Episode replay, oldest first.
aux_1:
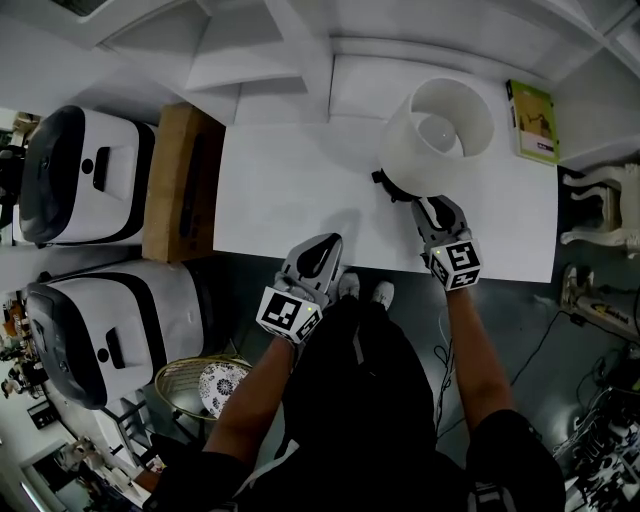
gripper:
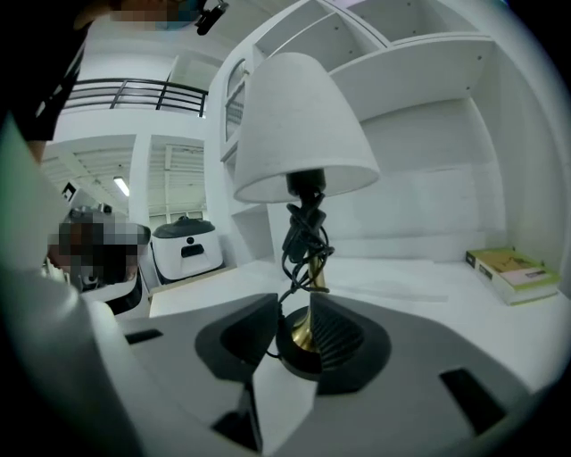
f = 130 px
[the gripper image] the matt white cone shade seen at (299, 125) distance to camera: 7.8 cm
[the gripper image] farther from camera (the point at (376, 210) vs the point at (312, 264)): the point at (376, 210)
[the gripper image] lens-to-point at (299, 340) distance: 13.5 cm
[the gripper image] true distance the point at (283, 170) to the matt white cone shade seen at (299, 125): 3.6 cm
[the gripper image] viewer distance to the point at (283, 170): 7.9 cm
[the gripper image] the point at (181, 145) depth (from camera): 155.1 cm
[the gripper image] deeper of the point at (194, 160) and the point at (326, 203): the point at (194, 160)
